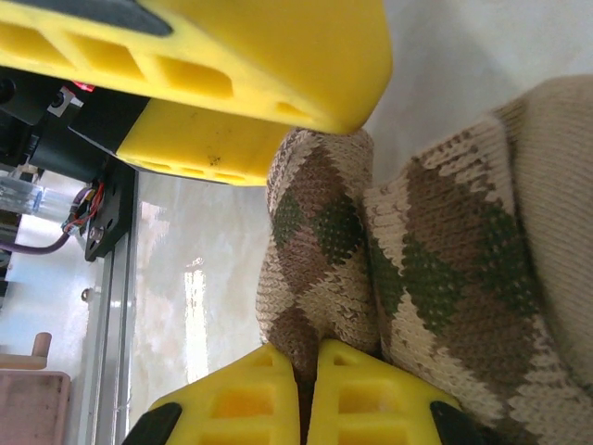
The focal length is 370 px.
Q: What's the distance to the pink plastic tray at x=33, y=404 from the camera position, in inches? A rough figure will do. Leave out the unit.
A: 9
